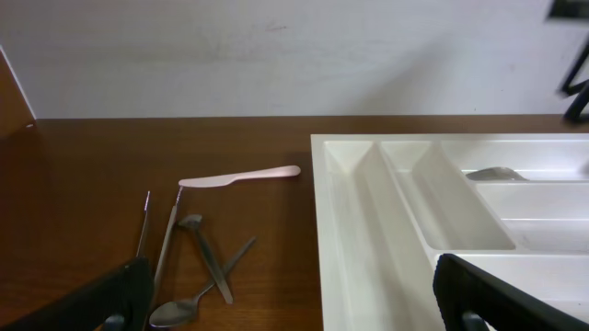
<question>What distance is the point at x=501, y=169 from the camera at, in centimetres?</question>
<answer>43.7 centimetres</answer>
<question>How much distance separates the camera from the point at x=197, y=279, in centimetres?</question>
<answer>29.1 centimetres</answer>
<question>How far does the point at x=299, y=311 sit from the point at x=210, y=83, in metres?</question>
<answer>0.483 metres</answer>
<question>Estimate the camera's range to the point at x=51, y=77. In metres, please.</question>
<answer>0.602 metres</answer>
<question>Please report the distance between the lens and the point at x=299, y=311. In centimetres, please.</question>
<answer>26.2 centimetres</answer>
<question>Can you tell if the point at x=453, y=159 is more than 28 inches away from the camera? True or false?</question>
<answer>False</answer>
